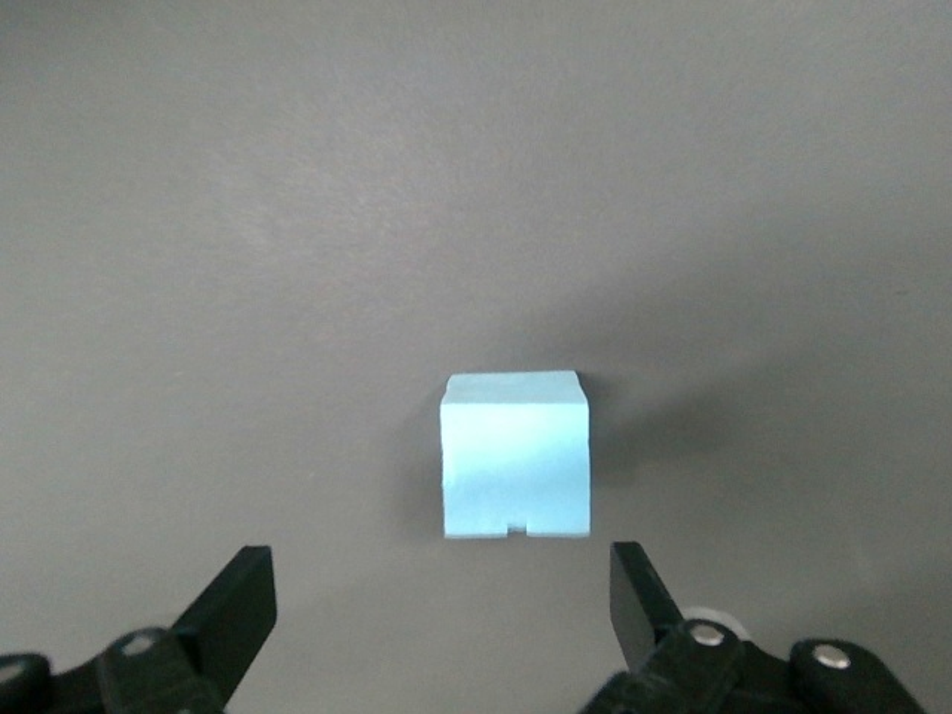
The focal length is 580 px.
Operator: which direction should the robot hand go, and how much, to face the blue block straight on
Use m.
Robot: Aiming the tool tip at the blue block without moving forward requires 0.024 m to the right and 0.020 m up.
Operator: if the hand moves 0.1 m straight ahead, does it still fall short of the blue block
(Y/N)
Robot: N
